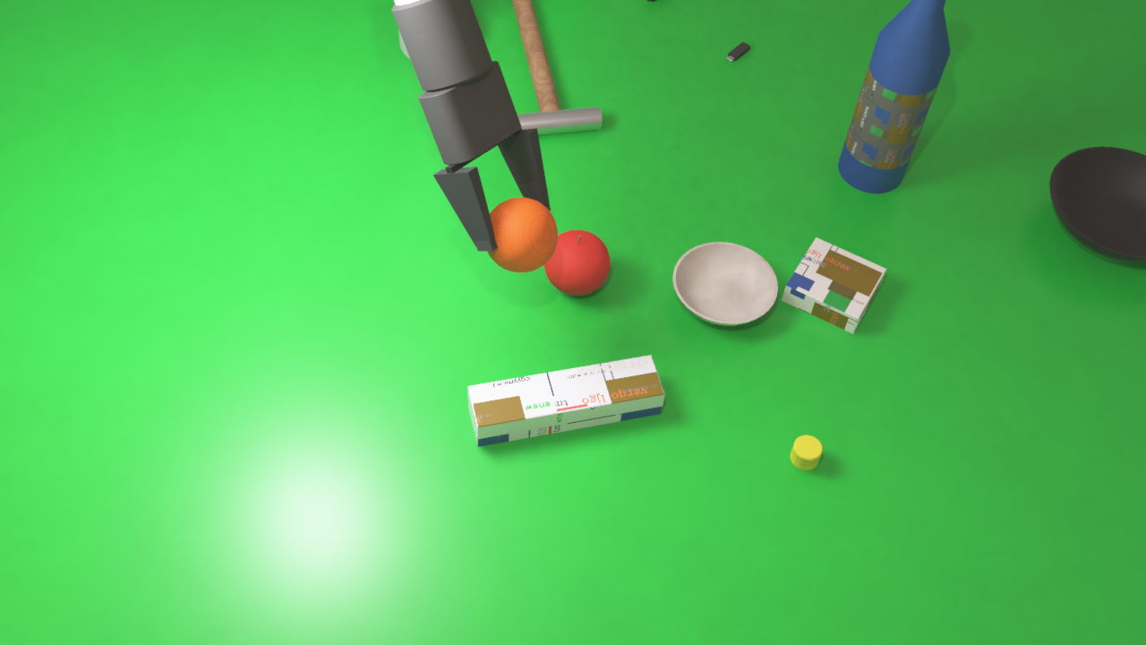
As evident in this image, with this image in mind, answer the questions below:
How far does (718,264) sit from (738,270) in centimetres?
2.2

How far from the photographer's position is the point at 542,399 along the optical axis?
1188 mm

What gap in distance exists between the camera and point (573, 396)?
1.19m

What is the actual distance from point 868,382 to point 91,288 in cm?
80.2

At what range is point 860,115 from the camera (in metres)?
1.36

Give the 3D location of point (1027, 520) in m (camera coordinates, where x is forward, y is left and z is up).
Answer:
(1.177, -0.429, -0.187)

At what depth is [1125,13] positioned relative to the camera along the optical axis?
1652mm

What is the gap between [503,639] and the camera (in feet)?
3.54

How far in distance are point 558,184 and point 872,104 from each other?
1.163ft

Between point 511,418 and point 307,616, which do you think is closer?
point 307,616

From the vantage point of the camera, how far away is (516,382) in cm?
119.8

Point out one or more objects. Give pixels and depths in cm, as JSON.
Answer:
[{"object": "plug", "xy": [738, 52], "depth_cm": 155.1}, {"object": "hammer", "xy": [545, 86], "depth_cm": 146.9}]

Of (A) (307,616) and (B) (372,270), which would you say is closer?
(A) (307,616)

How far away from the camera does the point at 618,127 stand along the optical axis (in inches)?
57.86

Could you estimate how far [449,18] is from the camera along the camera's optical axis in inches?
41.42

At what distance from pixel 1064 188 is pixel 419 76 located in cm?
77.3

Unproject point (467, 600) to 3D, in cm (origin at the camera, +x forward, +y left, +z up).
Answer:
(109.8, 9.3, -24.5)

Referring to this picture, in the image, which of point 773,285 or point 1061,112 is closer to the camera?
point 773,285
